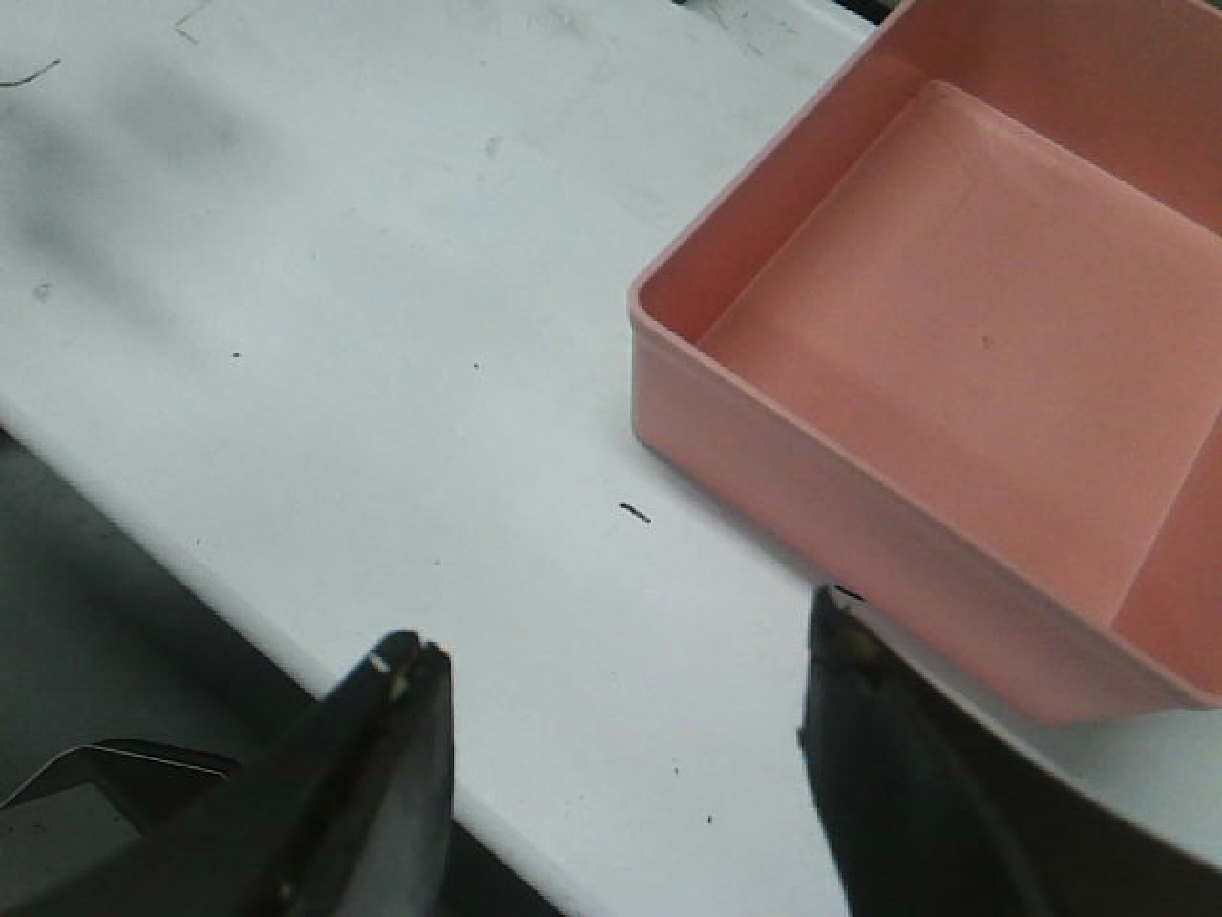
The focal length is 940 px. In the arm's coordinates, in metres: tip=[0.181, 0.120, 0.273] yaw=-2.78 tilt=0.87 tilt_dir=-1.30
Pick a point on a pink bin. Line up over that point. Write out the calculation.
Pink bin: at (930, 342)
Spot straight below the gripper: (558, 873)
Error right in the image ≈ 0.178 m
Error up in the image ≈ 0.232 m
Image right, in the arm's axes = (cos(yaw), sin(yaw)) = (cos(-2.78), sin(-2.78)) = (-0.935, -0.354)
Image up, in the arm's axes = (-sin(yaw), cos(yaw)) = (0.354, -0.935)
Move = error right × image right + error up × image up = 0.178 × (-0.935, -0.354) + 0.232 × (0.354, -0.935) = (-0.084, -0.280) m
New position = tip + move = (0.181, 0.120) + (-0.084, -0.280) = (0.097, -0.160) m
Distance to move = √((-0.084)² + (-0.280)²) = 0.292 m
Already lined up (within 0.02 m)? 0.292 ≥ 0.02, so no
